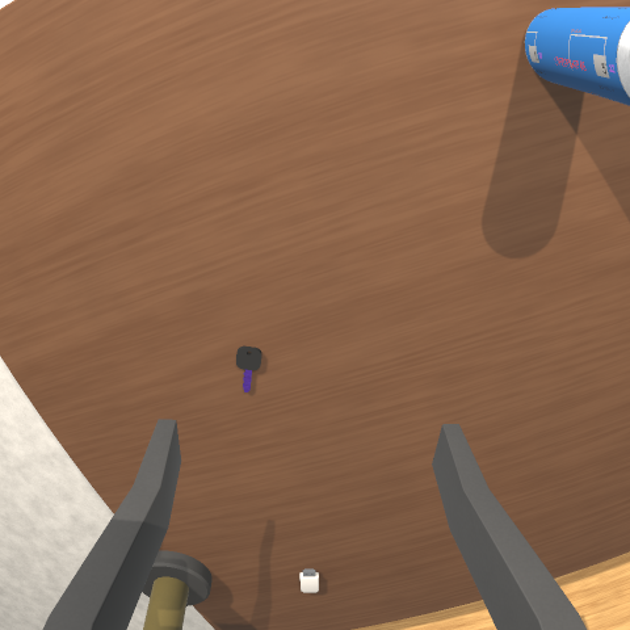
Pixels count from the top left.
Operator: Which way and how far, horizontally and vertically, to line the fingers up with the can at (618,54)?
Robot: 0.146 metres right and 0.114 metres up in the gripper's frame.
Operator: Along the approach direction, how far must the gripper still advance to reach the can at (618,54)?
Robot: About 0.118 metres along the axis.
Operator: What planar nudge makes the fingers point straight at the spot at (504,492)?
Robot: 0.208 metres right and 0.301 metres down to line up with the spot at (504,492).
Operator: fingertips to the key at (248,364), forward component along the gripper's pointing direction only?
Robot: About 0.246 metres, forward only.
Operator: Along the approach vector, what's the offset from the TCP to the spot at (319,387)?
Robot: 0.247 metres forward.
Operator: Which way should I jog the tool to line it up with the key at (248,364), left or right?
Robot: Confirmed: left.
